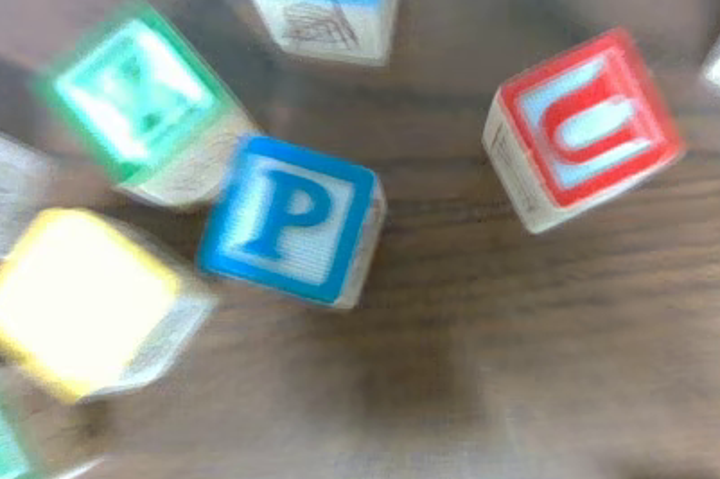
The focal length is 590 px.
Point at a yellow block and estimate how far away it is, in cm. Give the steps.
Location: (70, 305)
Endpoints: (10, 257), (137, 350)
Span in pixels = √((137 − 10)² + (350 − 257)²) = 157 px
True span ≈ 3.4 cm
Distance from the camera = focal length × true span ÷ span in pixels = 590 × 3.4 ÷ 157 = 12.8 cm
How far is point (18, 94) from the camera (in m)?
0.153
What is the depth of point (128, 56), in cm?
12.3
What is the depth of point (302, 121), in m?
0.153
